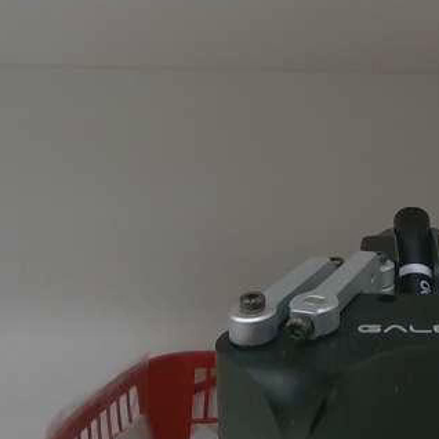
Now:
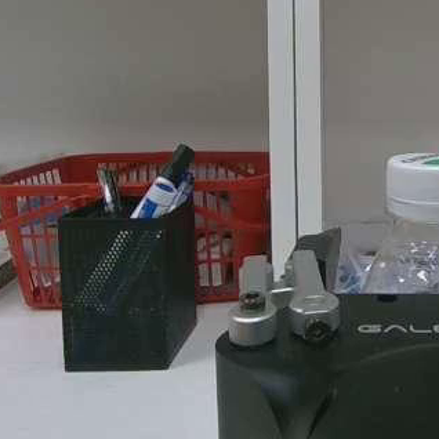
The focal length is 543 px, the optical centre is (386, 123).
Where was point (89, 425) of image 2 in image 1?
out of view
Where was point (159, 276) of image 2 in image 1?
out of view
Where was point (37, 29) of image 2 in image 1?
[123, 159]
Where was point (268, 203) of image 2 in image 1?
out of view
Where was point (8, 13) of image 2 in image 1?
[85, 135]
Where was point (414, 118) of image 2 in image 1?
out of view
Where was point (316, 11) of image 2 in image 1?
out of view
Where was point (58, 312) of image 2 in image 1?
out of view
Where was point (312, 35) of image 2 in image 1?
out of view
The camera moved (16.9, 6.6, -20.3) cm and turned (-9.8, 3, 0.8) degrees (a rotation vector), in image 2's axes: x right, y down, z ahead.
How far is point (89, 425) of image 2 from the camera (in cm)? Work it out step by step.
In image 1: out of view, so can't triangulate
Estimated depth ≈ 32.0 cm
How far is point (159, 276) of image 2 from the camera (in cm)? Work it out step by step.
In image 1: out of view, so can't triangulate
Estimated depth ≈ 37.4 cm
